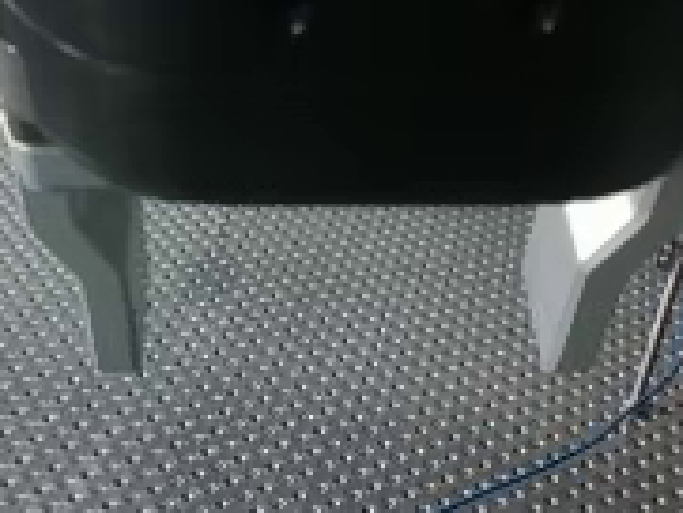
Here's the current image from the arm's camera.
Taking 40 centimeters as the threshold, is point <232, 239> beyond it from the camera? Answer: Yes.
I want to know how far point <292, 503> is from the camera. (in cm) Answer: About 64.5 centimeters.
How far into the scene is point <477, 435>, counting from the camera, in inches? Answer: Its depth is about 28.2 inches.
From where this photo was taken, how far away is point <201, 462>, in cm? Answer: 66.6 centimeters or so.
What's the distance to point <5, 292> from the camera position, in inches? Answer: It's roughly 31.4 inches from the lens.
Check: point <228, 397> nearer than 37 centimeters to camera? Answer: No.
